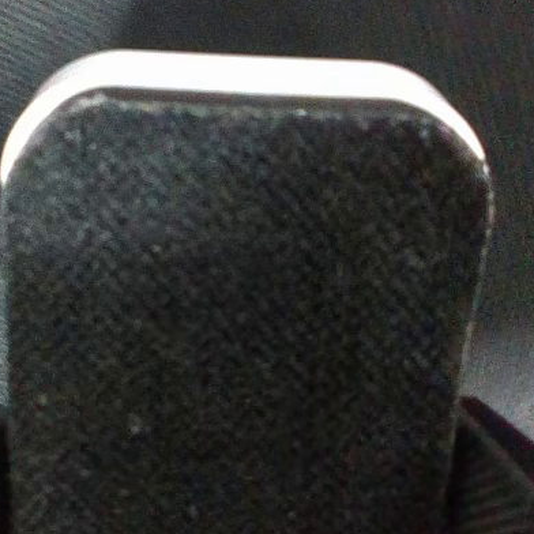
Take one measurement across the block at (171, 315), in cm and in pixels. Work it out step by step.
Actual span ≈ 5.3 cm
Endpoints: (6, 315), (470, 315)
Span in the image = 470 - 6 = 464 px
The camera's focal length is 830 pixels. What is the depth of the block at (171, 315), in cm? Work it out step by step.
Depth = focal length · actual span / span in the image = 830 · 5.3 / 464 = 9.5 cm
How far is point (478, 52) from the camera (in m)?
0.14
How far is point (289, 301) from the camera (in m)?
0.09
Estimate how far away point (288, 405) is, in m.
0.10
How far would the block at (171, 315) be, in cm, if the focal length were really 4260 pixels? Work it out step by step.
Depth = focal length · actual span / span in the image = 4260 · 5.3 / 464 = 48.7 cm
